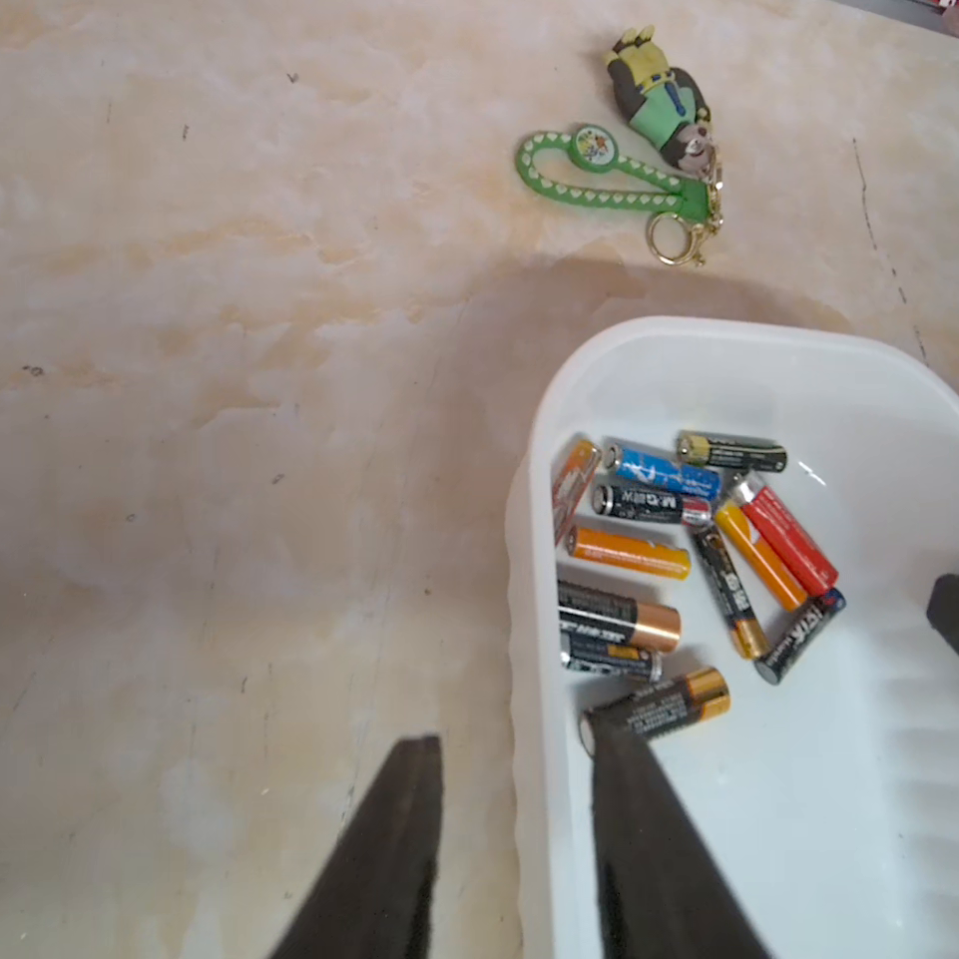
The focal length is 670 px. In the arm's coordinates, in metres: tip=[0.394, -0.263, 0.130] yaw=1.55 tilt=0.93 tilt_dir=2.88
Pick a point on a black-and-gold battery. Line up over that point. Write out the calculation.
Black-and-gold battery: at (700, 447)
Going straight down, the gripper lands at: (389, 738)
Offset right in the picture ~ 0.106 m
Offset up in the picture ~ 0.090 m
Picture right, in the arm's axes = (cos(yaw), sin(yaw)) = (cos(1.55), sin(1.55)) = (0.021, 1.000)
Picture up, in the arm's axes = (-sin(yaw), cos(yaw)) = (-1.000, 0.021)
Move = offset right * picture right + offset up * picture up = 0.106 * (0.021, 1.000) + 0.090 * (-1.000, 0.021) = (-0.088, 0.108) m
Goal = tip + move = (0.394, -0.263) + (-0.088, 0.108) = (0.306, -0.155) m
Length of the move = sqrt((-0.088)**2 + 0.108**2) = 0.139 m
Lined up already (within 0.02 m)? 0.139 >= 0.02, so no
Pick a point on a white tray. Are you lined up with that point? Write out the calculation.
White tray: at (913, 862)
Going straight down, the gripper lands at: (389, 738)
Offset right in the picture ~ 0.175 m
Offset up in the picture ~ -0.036 m
Picture right, in the arm's axes = (cos(yaw), sin(yaw)) = (cos(1.55), sin(1.55)) = (0.021, 1.000)
Picture up, in the arm's axes = (-sin(yaw), cos(yaw)) = (-1.000, 0.021)
Move = offset right * picture right + offset up * picture up = 0.175 * (0.021, 1.000) + (-0.036) * (-1.000, 0.021) = (0.040, 0.174) m
Goal = tip + move = (0.394, -0.263) + (0.040, 0.174) = (0.434, -0.089) m
Length of the move = sqrt(0.040**2 + 0.174**2) = 0.179 m
Lined up (within 0.02 m)? 0.179 >= 0.02, so no
